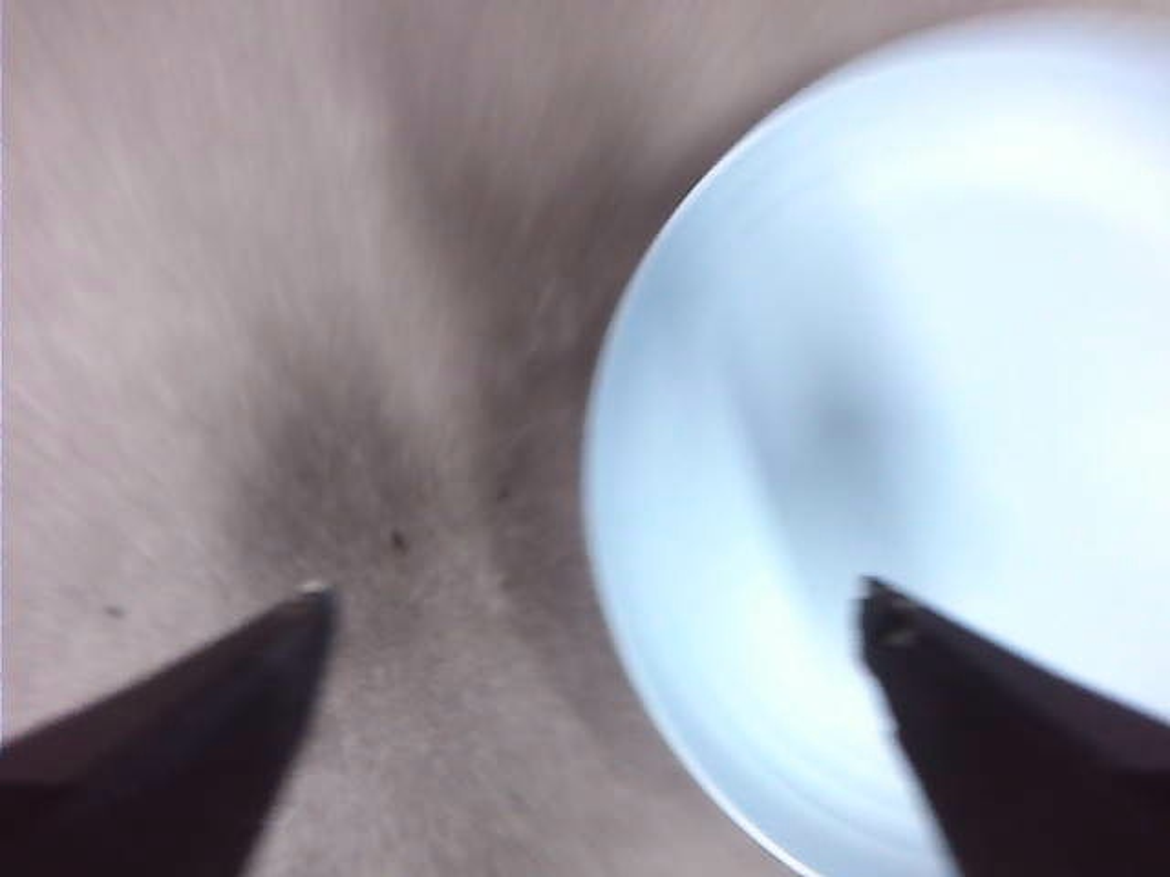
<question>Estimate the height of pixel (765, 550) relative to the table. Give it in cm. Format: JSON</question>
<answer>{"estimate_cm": 0.0}</answer>
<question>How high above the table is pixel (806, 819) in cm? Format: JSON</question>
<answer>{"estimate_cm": 1.7}</answer>
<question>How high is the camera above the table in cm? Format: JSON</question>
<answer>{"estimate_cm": 21.0}</answer>
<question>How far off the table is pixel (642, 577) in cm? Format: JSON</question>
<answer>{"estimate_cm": 1.5}</answer>
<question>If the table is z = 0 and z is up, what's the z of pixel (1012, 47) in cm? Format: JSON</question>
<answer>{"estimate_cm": 2.4}</answer>
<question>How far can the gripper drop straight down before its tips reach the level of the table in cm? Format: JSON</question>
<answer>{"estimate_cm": 8.4}</answer>
